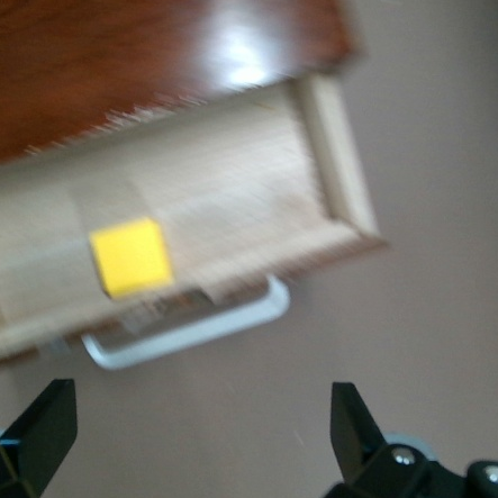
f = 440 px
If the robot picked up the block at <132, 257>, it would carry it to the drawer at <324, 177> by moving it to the right in the frame.
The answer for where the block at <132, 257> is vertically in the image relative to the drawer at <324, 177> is down.
